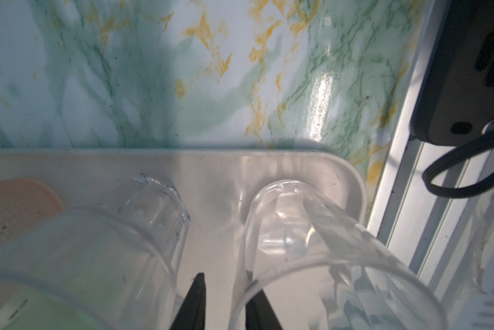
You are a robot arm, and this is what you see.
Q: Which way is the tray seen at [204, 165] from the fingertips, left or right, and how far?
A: Left by 1.2cm.
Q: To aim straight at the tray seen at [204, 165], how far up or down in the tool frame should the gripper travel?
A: Up by 2.7cm.
